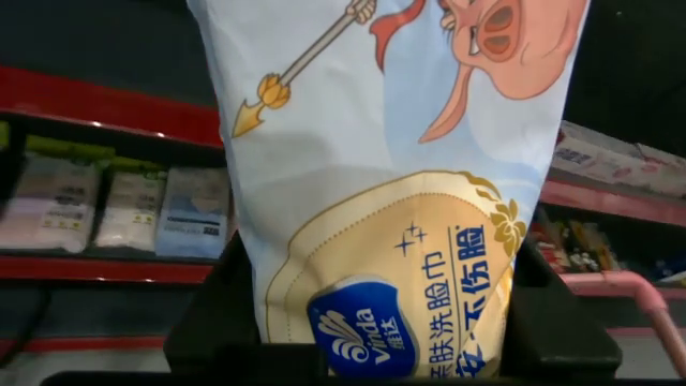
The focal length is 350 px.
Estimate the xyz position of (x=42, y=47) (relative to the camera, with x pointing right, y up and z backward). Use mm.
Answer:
(-259, 128, -299)

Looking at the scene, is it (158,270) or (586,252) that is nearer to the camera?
(158,270)

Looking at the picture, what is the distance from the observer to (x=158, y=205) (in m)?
0.665

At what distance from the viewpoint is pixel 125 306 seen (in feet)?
2.999

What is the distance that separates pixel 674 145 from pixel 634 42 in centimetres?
34.3

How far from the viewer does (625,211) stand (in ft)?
1.965

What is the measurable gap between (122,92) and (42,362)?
0.923m

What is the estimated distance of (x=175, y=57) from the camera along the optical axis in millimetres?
352

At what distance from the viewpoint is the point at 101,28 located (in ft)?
1.101

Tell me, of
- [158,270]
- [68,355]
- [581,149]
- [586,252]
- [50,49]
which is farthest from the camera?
[586,252]

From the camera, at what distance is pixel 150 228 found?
2.091ft

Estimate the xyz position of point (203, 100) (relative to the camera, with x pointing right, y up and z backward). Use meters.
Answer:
(-0.135, 0.093, -0.338)

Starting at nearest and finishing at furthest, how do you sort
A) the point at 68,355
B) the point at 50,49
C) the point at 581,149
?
the point at 50,49 → the point at 581,149 → the point at 68,355

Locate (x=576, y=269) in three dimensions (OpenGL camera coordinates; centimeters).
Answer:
(74.7, -23.7, -109.4)

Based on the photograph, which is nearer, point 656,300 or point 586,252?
point 656,300

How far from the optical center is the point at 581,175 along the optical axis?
54.6cm

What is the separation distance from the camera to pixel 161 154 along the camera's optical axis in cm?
73.3

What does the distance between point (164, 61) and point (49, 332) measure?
2.814 feet

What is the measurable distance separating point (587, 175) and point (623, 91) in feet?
1.420

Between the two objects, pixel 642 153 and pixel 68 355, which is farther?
pixel 68 355

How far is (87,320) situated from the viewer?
2.859 feet

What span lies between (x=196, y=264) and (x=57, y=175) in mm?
297
